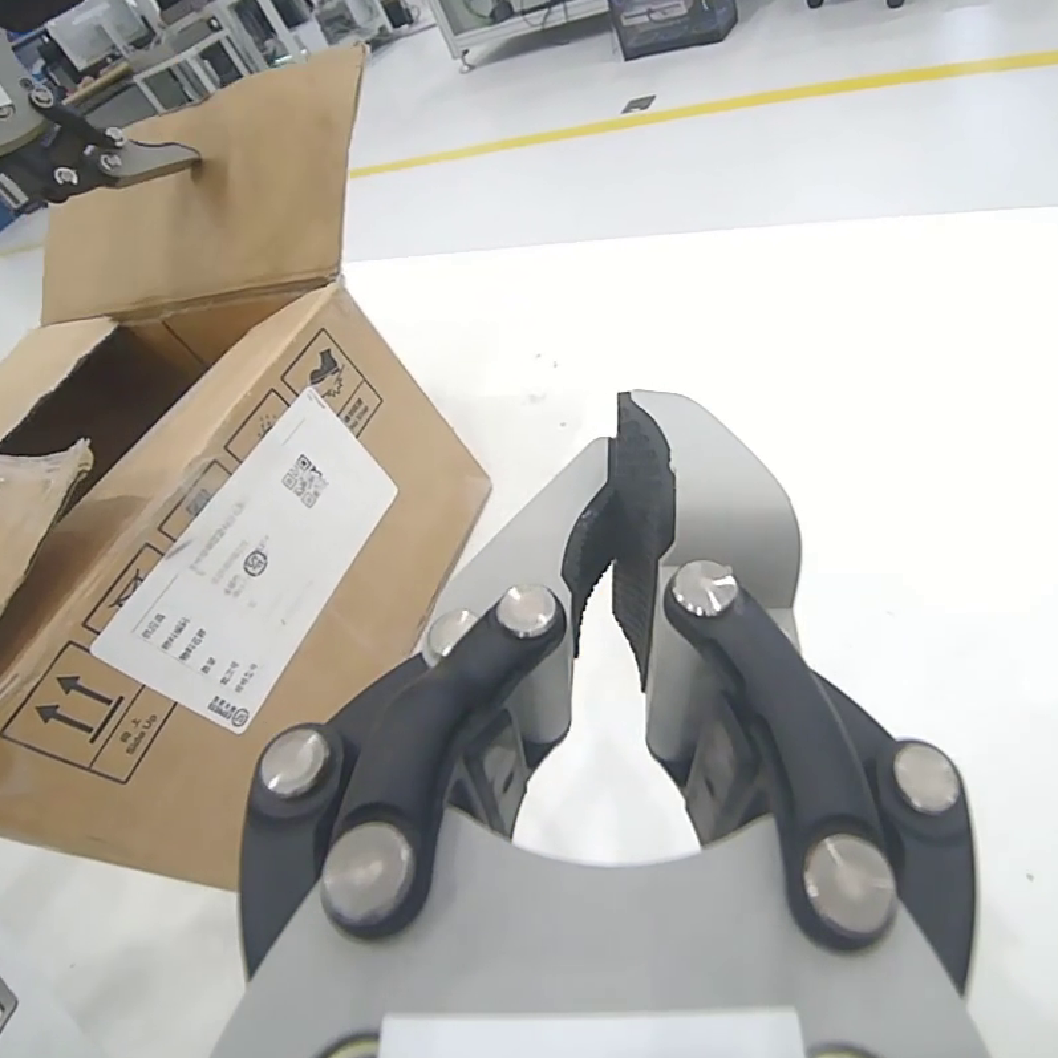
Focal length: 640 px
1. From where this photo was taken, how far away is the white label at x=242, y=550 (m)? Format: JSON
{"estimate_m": 0.244}
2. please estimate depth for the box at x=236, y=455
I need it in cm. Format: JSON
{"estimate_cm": 24.4}
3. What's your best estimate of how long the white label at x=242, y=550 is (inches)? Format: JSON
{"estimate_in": 4.9}
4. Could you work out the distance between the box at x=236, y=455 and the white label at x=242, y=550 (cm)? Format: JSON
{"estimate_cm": 3.7}
